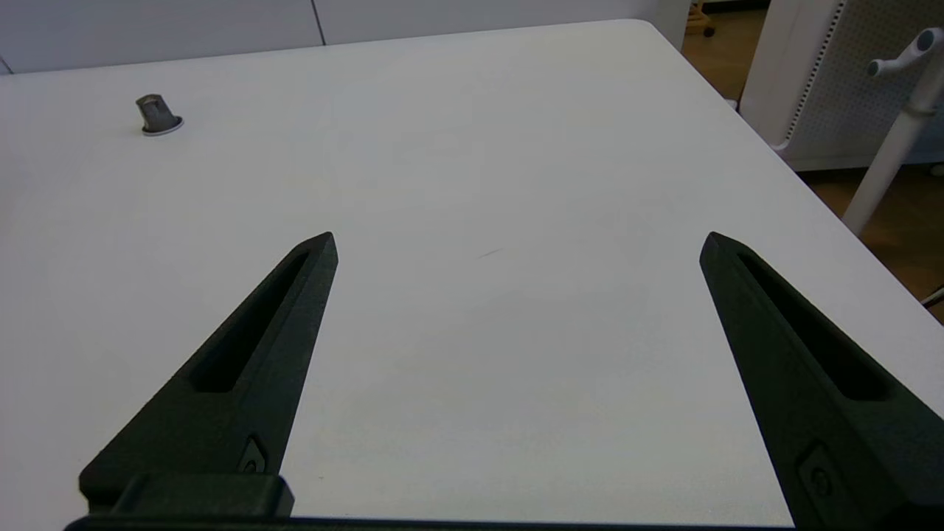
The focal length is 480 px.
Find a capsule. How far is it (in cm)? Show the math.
Position in the image: (156, 114)
Edges: (155, 93), (164, 133)
Size in the image = sqrt((164 - 155)^2 + (133 - 93)^2) = 41 px
True size: about 3.7 cm
Distance = focal length * true size / size in the image = 480 * 3.7 / 41 = 43.3 cm
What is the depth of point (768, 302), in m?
0.102
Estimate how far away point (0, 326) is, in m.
0.320
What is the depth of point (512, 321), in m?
0.295
